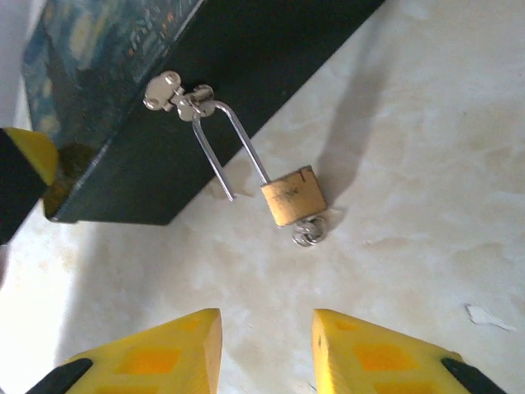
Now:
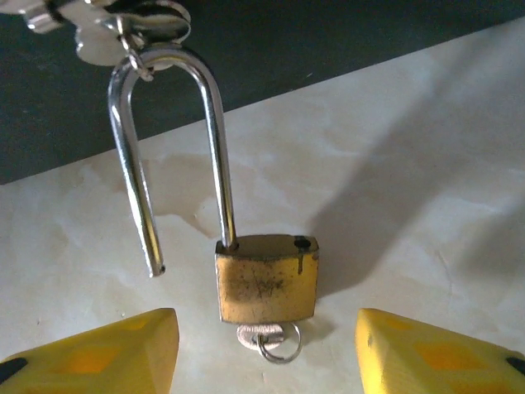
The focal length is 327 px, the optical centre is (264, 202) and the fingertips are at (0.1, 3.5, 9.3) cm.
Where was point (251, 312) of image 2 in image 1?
[289, 213]
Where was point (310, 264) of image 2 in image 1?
[308, 174]
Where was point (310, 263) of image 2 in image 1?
[307, 174]
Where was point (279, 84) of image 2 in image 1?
[270, 106]
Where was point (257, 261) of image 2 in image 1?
[279, 181]
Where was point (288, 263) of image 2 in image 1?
[295, 176]
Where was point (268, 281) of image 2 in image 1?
[289, 191]
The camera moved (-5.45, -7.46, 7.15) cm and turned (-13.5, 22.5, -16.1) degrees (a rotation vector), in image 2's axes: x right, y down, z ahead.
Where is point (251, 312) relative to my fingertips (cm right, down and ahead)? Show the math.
Match in image 1: (289, 213)
Lens distortion: small
Corrected for the turn = (289, 213) rotated by (13.5, -22.5, 16.1) degrees = (164, 122)
Disparity in y = 122 - 312 = -190 px
Pixels from centre = 122 - 202 = -80 px
Depth = (focal length · move down - pixels from centre · move ahead) / disparity = (327 · (-7.46) - (-80) · 7.15) / (-190) = (-2439.42 - (-572)) / (-190) = -1867.42 / (-190) = 9.8 cm
Right of the camera = (x - centre x) · depth / focal length = (251 - 264) · 9.8 / 327 = -0.4 cm
Down from the camera = (y - centre y) · depth / focal length = (312 - 202) · 9.8 / 327 = 3.3 cm
Offset = (right, down, depth) - fingertips = (-0.4, 3.3, 9.8) - (0.1, 3.5, 9.3) = (-0.5, -0.2, 0.5) cm
Is that point where the fingertips would close? maybe
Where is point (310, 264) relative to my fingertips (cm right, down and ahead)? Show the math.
Match in image 1: (308, 174)
Lens distortion: small
Corrected for the turn = (308, 174) rotated by (13.5, -22.5, 16.1) degrees = (196, 87)
Disparity in y = 87 - 264 = -177 px
Pixels from centre = 87 - 202 = -115 px
Depth = (focal length · move down - pixels from centre · move ahead) / disparity = (327 · (-7.46) - (-115) · 7.15) / (-177) = (-2439.42 - (-822.25)) / (-177) = -1617.17 / (-177) = 9.1 cm
Right of the camera = (x - centre x) · depth / focal length = (310 - 264) · 9.1 / 327 = 1.3 cm
Down from the camera = (y - centre y) · depth / focal length = (264 - 202) · 9.1 / 327 = 1.7 cm
Offset = (right, down, depth) - fingertips = (1.3, 1.7, 9.1) - (0.1, 3.5, 9.3) = (1.2, -1.8, -0.2) cm
Is that point where the fingertips would close? maybe
